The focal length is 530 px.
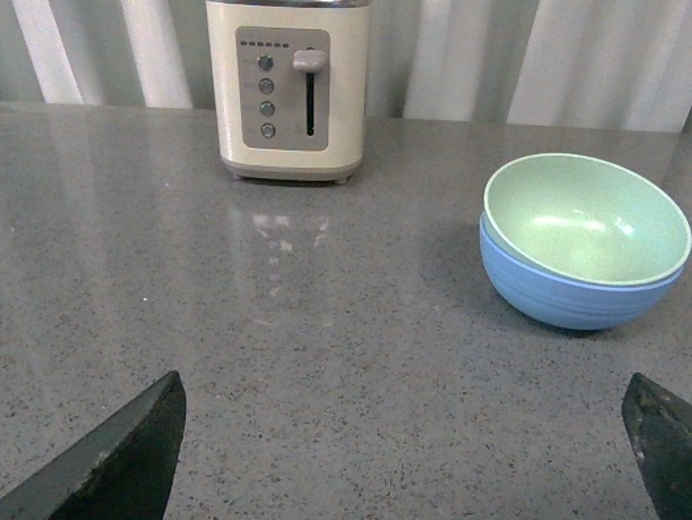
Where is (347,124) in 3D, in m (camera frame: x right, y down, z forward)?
(0.001, -0.132, 0.520)

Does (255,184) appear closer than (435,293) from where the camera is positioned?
No

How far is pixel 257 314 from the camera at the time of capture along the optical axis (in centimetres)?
36.5

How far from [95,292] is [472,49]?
0.59 metres

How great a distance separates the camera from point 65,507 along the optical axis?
64 mm

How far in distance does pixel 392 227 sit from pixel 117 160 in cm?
34.0

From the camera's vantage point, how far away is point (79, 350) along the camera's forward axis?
1.075 ft

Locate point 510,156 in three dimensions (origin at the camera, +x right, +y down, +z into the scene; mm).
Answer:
(211, -132, 676)

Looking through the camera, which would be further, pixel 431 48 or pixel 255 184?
pixel 431 48

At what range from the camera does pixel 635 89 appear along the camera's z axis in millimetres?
765

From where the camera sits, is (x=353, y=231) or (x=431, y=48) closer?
(x=353, y=231)

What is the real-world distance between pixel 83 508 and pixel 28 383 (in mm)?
282

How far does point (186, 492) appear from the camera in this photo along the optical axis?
244mm

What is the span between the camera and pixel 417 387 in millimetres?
309

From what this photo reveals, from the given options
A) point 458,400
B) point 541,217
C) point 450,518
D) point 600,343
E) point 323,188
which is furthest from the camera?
point 323,188

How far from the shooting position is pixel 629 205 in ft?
1.30

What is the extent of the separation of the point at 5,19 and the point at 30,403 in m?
0.69

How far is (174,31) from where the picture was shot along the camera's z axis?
0.73 metres

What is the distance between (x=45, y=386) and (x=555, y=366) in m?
0.31

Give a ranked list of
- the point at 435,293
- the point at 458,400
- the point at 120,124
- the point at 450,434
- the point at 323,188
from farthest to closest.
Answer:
the point at 120,124, the point at 323,188, the point at 435,293, the point at 458,400, the point at 450,434

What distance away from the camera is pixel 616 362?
13.18 inches

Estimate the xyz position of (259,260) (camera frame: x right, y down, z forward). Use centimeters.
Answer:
(-7.0, 0.1, 42.8)
